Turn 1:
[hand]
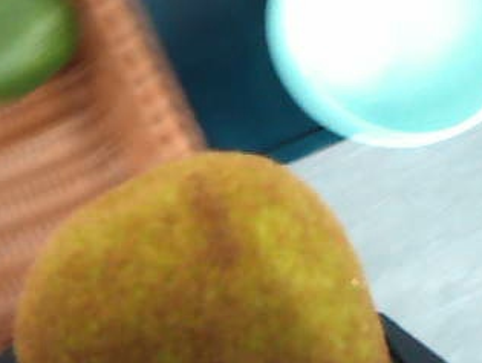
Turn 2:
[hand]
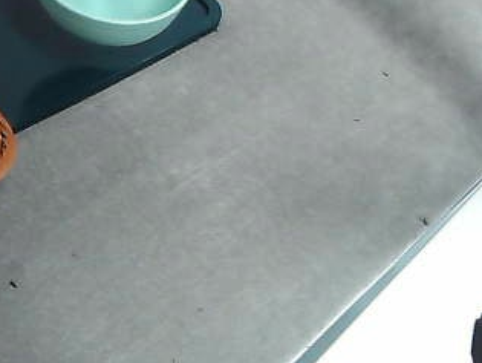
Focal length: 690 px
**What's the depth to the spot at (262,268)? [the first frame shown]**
8.7 cm, roughly.

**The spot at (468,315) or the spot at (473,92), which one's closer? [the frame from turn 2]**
That's the spot at (468,315).

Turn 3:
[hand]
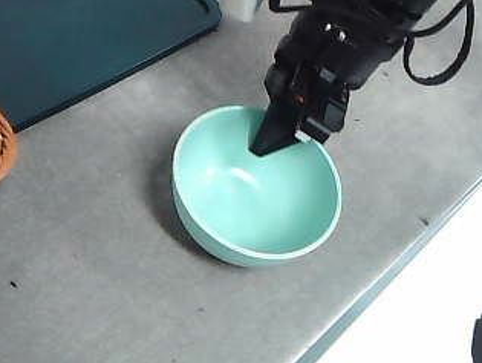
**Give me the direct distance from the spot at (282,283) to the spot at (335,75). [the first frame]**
It comes to 30.5 cm.

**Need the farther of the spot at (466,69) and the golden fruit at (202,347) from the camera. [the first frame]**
The spot at (466,69) is further away.

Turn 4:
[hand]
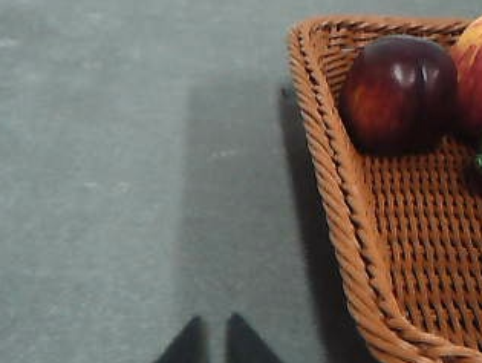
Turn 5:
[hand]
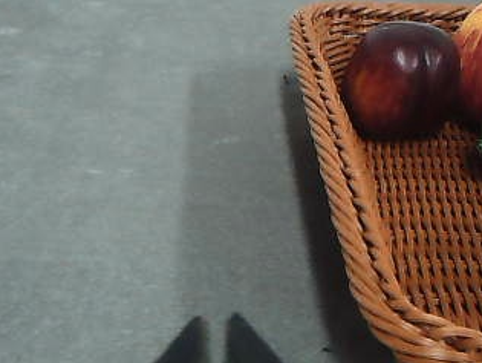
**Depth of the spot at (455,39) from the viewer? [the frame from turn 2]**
I'd say 71.7 cm.

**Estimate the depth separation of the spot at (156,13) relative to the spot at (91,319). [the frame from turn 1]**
30.0 cm.

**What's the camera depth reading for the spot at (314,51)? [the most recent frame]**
It's roughly 37.3 cm from the lens.

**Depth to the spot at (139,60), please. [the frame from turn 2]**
About 57.3 cm.

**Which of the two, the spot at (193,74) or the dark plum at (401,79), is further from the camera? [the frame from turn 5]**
The spot at (193,74) is deeper.

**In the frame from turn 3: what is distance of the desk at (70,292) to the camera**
44.6 cm or so.

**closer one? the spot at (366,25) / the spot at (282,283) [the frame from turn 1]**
That's the spot at (282,283).

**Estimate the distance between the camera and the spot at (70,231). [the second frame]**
Around 47.0 cm.

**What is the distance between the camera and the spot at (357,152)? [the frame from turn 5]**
It's roughly 38.1 cm from the lens.

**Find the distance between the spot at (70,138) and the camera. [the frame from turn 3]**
51.4 cm from the camera.

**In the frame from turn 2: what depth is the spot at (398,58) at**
Somewhere near 67.5 cm.

